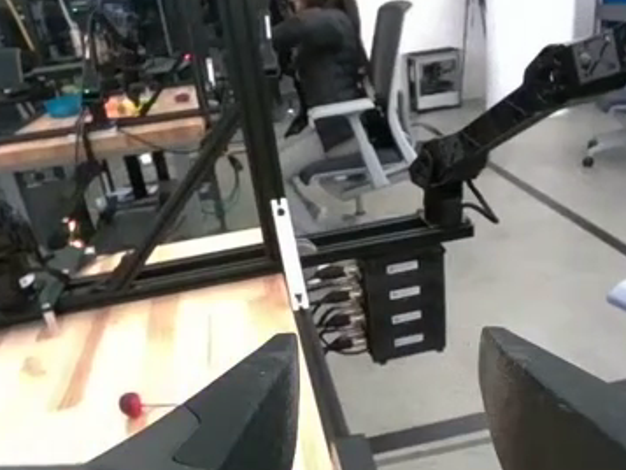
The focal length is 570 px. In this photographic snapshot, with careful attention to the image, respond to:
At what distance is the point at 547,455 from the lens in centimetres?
7.6

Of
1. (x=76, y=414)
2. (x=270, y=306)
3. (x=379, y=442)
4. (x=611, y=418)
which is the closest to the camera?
(x=611, y=418)

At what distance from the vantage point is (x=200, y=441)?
64mm

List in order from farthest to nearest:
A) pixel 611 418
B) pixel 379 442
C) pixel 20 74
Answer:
pixel 20 74
pixel 379 442
pixel 611 418

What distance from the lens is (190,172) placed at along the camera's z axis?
2.424 feet

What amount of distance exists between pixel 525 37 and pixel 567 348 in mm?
3470

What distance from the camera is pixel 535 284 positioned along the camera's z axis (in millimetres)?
2384

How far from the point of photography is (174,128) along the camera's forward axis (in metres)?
1.906

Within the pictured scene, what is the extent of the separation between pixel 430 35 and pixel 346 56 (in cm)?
306.6

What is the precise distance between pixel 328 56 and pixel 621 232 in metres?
1.668

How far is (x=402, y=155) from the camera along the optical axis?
2.430 m

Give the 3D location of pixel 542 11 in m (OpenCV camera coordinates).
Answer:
(1.855, -1.802, 4.558)

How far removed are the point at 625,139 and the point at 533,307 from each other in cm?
217.0

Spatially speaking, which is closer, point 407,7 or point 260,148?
point 260,148

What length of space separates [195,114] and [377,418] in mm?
1218

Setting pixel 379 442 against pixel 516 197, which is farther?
pixel 516 197

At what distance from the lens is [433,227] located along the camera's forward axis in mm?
827

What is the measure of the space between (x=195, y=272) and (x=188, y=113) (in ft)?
4.563

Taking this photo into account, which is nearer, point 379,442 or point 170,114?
point 379,442

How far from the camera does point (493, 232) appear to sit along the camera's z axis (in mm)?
2926

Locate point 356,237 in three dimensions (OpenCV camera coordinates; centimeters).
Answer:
(6.5, 0.4, 83.5)

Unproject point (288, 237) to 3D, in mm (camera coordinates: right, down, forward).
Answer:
(-31, 4, 745)

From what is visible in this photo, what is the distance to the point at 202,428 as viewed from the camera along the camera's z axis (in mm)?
67
